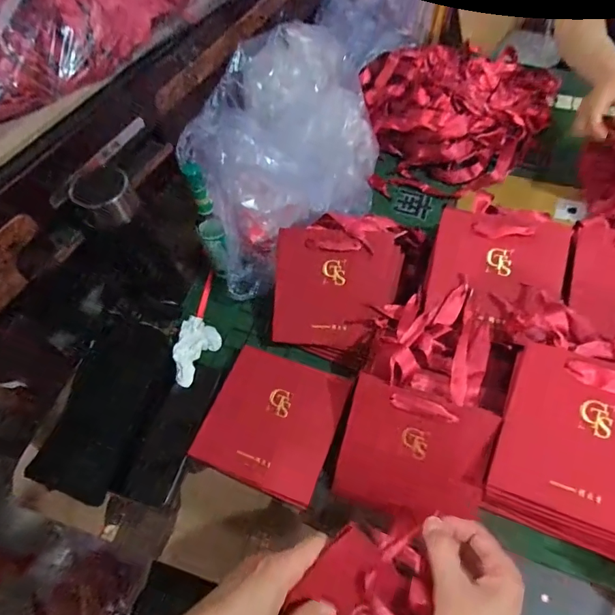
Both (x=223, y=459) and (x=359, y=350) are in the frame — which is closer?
(x=223, y=459)

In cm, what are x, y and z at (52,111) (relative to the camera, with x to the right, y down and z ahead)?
(-23.7, -18.2, 40.4)

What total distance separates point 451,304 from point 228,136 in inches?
13.33

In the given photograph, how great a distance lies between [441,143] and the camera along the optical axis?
26.24 inches

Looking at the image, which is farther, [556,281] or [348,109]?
[348,109]

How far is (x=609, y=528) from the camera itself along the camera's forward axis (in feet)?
1.224

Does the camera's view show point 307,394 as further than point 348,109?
No

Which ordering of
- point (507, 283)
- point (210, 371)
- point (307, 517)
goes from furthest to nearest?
point (210, 371)
point (507, 283)
point (307, 517)

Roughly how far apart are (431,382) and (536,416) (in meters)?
0.098

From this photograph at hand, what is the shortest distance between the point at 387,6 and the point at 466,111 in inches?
12.47

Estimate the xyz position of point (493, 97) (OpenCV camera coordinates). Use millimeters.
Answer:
(295, -333, 687)

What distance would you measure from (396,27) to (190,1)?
462mm

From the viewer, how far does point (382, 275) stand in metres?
0.522

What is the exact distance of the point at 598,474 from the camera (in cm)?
38.0

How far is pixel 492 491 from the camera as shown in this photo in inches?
16.22

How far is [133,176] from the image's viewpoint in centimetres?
52.0

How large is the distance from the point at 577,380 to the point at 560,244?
16.1 centimetres

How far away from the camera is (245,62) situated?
0.564 meters

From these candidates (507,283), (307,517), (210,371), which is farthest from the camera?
(210,371)

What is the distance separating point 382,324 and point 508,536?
0.269 m

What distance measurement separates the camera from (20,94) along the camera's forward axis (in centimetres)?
38.2

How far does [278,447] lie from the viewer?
47.3cm

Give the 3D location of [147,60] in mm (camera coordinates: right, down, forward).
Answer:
(-174, -269, 473)
